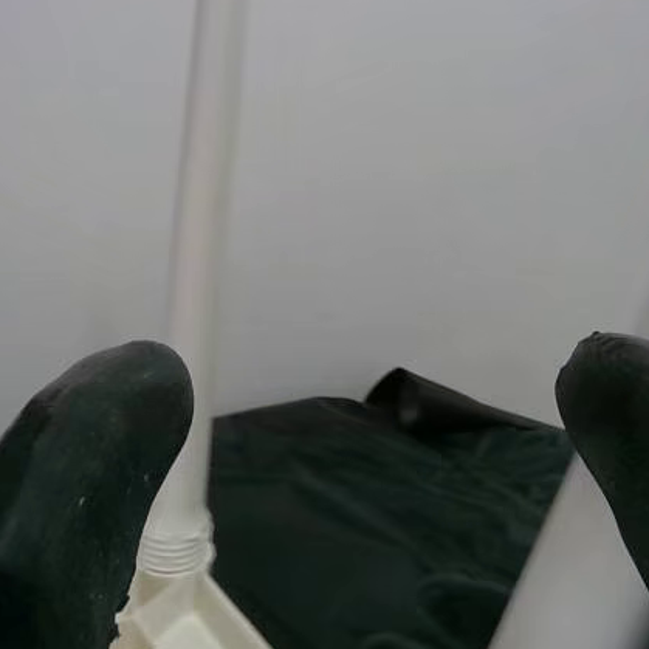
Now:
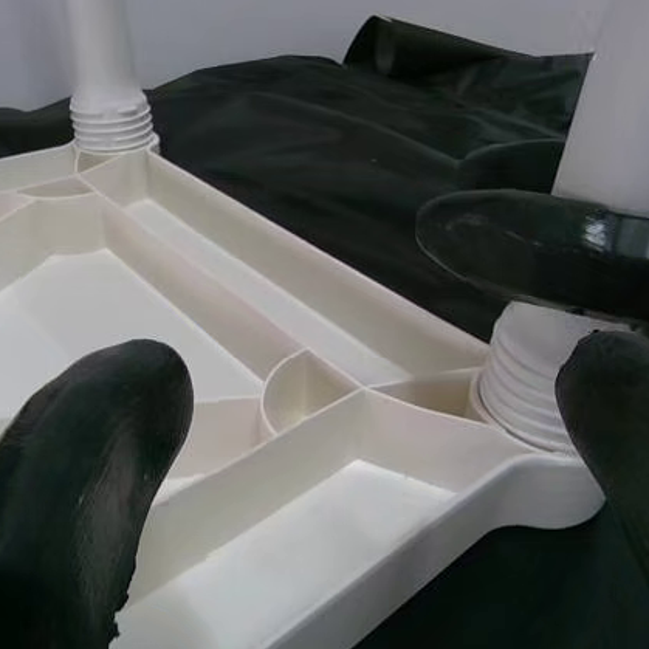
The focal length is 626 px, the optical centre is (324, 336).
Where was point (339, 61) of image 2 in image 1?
[363, 401]
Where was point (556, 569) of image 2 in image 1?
out of view
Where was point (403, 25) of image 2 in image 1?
[428, 383]
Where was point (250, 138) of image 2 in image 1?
[293, 532]
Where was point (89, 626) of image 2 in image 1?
on the gripper
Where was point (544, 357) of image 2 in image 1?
out of view
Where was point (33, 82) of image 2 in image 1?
hidden
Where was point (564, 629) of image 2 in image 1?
out of view
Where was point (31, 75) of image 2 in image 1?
hidden
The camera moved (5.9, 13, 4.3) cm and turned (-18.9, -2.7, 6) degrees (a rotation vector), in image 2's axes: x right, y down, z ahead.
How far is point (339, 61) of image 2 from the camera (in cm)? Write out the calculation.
In image 1: (363, 401)
Lens distortion: small
Corrected for the turn = (363, 401) rotated by (18.9, 2.7, -6) degrees = (390, 186)
Shift in y = 186 - 61 = 125 px
Pixels from centre = 186 - 336 = -150 px
Depth = (focal length * move down - pixels from centre * move ahead) / shift = (626 * 13 - (-150) * 4.3) / 125 = (8138 - (-645)) / 125 = 8783 / 125 = 70.3 cm
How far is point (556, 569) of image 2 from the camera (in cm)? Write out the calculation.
In image 1: out of view, so can't triangulate
Estimated depth ~ 19.1 cm
